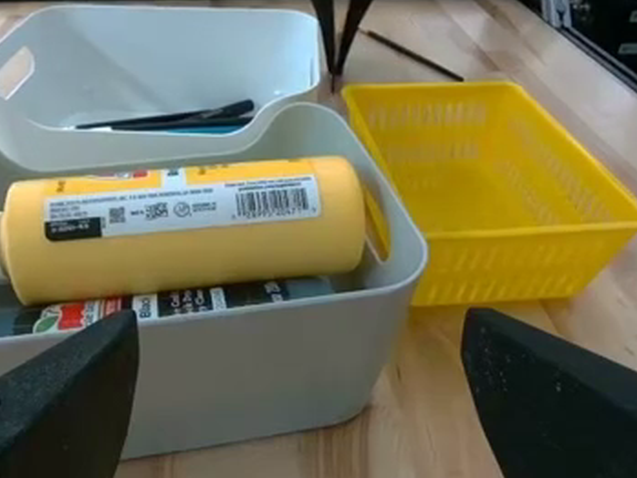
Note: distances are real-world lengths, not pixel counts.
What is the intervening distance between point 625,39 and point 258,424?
780 mm

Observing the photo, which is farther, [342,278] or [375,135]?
[375,135]

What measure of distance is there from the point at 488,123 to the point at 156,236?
10.04 inches

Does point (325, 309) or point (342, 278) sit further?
point (342, 278)

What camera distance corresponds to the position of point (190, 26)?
412 mm

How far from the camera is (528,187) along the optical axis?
1.192 ft

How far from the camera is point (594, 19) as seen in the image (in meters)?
0.779

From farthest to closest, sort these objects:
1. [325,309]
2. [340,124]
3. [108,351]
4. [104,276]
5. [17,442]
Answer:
[340,124] → [104,276] → [325,309] → [108,351] → [17,442]

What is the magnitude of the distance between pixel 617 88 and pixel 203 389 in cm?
48.0

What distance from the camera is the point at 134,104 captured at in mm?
432

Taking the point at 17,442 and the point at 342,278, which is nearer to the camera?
the point at 17,442

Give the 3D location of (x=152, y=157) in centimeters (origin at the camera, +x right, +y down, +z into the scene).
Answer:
(-9.2, -4.5, 31.7)

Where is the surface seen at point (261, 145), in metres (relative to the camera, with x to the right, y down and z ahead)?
(-0.029, -0.047, 0.296)

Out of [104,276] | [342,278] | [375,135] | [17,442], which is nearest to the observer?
[17,442]

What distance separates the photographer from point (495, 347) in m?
0.098

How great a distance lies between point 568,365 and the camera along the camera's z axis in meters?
0.084

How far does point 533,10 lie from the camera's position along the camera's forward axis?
27.30 inches

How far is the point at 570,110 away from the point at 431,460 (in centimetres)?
35.4

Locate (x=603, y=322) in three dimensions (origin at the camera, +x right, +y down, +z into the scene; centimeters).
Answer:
(13.8, 4.1, 30.8)

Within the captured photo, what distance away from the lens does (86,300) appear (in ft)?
0.718

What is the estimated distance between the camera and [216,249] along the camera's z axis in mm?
220

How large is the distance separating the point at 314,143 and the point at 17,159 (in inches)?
6.77

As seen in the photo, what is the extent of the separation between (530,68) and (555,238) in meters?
0.339
